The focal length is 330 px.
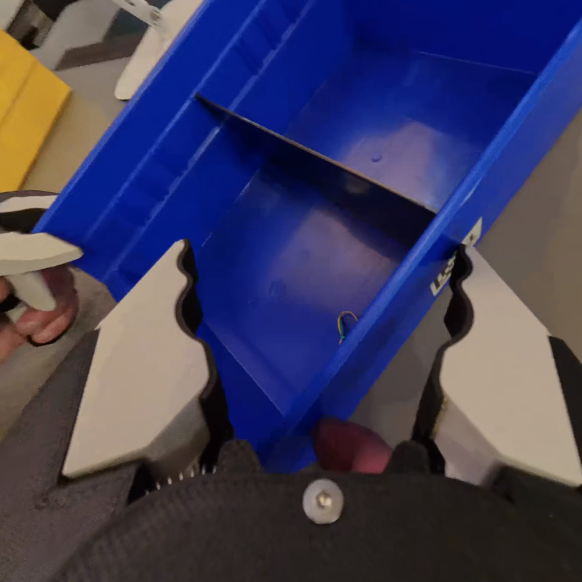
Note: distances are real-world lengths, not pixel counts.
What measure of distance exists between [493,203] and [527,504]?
0.12 m

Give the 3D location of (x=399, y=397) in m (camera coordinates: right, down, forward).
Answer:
(0.061, 0.057, 0.182)

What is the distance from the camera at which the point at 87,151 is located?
46.8 centimetres

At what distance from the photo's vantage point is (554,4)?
146 millimetres

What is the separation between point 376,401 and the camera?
0.618 feet

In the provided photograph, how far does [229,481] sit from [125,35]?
0.68 m

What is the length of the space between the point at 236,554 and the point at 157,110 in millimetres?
243

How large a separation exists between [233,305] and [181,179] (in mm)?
100

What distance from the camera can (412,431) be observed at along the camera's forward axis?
6.60 inches

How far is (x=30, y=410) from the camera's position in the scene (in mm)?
73

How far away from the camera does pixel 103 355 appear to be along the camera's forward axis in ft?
0.27

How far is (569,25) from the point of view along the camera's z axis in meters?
0.15

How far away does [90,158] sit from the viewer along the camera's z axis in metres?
0.21

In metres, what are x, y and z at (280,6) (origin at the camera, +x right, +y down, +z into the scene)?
(-0.006, -0.196, 0.219)

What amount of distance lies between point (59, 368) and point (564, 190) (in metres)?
0.23

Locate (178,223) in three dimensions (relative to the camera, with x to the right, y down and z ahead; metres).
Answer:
(-0.084, -0.054, 0.265)

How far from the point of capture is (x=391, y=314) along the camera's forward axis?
0.12 meters
